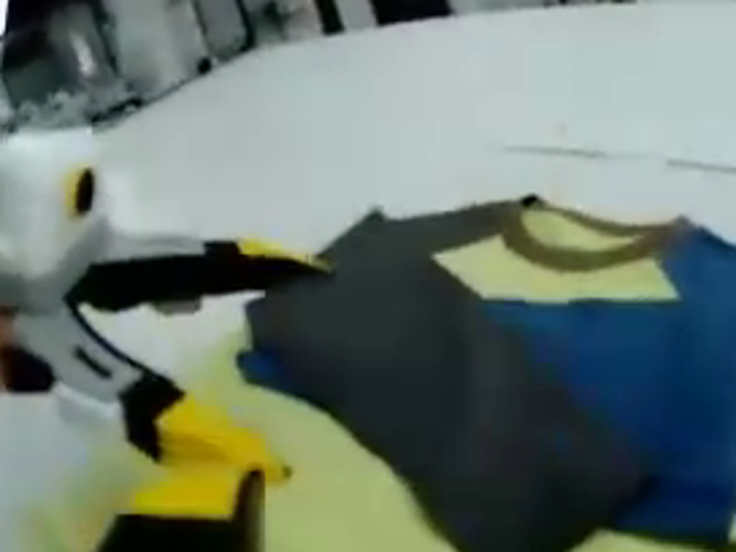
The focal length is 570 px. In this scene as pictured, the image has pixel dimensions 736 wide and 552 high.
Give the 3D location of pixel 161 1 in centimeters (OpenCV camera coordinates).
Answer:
(-251.8, -296.1, 565.3)

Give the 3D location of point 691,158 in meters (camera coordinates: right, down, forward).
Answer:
(0.254, -0.091, 0.391)

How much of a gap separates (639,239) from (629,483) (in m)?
0.18

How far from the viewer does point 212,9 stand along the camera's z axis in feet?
19.73

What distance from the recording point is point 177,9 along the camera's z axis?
5795 mm

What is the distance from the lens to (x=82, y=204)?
23.1cm

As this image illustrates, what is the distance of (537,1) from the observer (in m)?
2.64

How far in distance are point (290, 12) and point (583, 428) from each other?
646.3cm

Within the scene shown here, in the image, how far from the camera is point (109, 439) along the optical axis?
1.176 ft

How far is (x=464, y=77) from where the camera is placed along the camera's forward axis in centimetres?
78.0

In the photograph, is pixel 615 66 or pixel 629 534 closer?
pixel 629 534

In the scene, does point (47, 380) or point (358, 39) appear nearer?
point (47, 380)

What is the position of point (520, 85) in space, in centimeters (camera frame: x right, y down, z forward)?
(18.7, -24.0, 66.7)

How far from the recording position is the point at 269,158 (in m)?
0.74

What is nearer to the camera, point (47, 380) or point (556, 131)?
point (47, 380)

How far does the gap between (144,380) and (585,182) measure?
13.67 inches

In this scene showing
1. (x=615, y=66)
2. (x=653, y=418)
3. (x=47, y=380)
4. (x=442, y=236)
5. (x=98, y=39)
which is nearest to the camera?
(x=653, y=418)

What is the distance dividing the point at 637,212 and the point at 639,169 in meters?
0.07

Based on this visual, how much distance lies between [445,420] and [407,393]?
0.101 ft

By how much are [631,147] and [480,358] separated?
26.4cm

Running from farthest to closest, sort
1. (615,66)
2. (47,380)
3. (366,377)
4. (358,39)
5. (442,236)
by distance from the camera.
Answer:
(358,39)
(615,66)
(442,236)
(366,377)
(47,380)

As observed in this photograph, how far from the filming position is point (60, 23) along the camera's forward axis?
5059mm

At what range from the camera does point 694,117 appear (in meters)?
0.45
